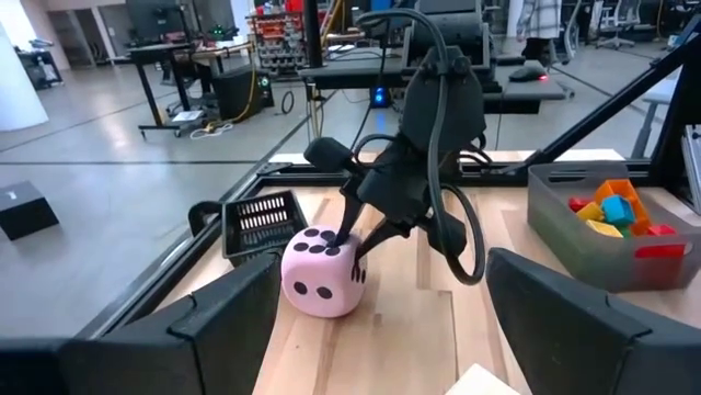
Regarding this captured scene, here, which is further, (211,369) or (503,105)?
(503,105)

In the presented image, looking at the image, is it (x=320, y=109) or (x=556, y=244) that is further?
(x=320, y=109)

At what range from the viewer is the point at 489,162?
679mm

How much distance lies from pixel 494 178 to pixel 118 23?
22.885 ft

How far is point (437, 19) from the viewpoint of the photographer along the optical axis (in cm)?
33.9

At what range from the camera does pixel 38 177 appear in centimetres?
332.0

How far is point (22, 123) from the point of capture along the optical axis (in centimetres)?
457.1

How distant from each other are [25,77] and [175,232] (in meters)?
4.195

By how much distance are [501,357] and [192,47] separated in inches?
183.93

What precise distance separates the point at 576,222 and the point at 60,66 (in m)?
7.858

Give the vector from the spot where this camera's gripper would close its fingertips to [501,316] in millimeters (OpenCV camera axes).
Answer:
(30, 13, -13)

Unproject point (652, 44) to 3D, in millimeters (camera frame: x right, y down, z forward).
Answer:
(4651, -2432, 5472)

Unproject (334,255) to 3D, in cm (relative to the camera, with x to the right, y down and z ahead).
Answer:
(-2.0, 5.7, 37.2)

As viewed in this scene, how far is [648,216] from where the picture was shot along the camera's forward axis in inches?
18.29

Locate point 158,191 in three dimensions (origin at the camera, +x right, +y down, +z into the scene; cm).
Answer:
(-158.4, -7.5, 285.8)

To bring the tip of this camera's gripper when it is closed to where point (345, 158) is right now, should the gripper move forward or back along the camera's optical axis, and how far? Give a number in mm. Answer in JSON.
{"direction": "forward", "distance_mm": 266}

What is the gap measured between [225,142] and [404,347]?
12.598 ft

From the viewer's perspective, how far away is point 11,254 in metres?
2.207

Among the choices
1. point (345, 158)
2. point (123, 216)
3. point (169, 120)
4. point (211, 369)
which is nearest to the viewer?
point (211, 369)

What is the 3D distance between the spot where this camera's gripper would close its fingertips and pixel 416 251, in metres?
0.399

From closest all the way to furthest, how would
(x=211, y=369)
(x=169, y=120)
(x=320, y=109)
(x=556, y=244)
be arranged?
(x=211, y=369), (x=556, y=244), (x=320, y=109), (x=169, y=120)

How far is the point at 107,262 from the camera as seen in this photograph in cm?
204.0

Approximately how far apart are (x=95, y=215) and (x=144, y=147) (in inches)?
58.73

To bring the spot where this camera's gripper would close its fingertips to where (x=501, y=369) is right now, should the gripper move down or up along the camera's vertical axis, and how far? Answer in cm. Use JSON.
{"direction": "down", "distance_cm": 13.8}

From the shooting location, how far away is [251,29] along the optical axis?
204.47 inches

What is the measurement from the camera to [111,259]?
207.1cm

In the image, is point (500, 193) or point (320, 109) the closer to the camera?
point (500, 193)
